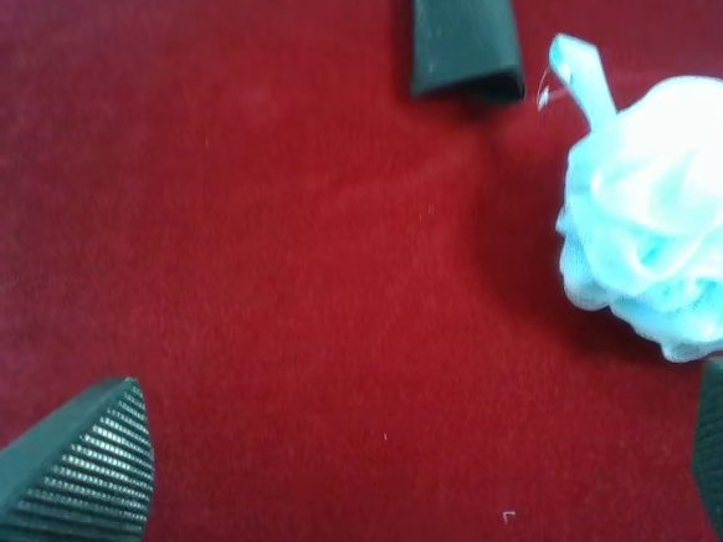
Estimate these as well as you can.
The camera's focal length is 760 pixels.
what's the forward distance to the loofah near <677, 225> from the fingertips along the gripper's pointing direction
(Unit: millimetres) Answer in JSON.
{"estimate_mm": 195}
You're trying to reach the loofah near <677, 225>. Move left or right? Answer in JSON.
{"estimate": "right"}
